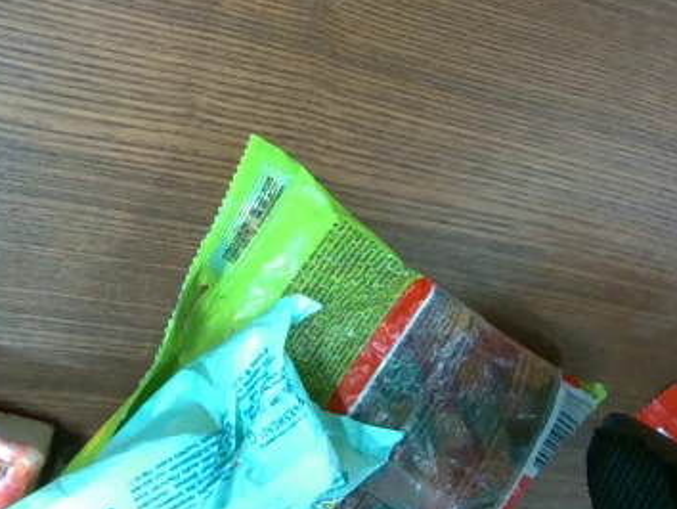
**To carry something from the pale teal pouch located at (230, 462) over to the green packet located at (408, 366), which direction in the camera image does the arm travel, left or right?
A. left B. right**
B

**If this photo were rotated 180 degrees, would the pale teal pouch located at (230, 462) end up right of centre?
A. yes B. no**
A

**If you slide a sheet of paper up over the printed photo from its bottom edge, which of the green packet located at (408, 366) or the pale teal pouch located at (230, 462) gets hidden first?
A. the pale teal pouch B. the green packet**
A

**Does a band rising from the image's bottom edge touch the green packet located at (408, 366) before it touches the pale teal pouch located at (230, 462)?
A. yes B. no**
B

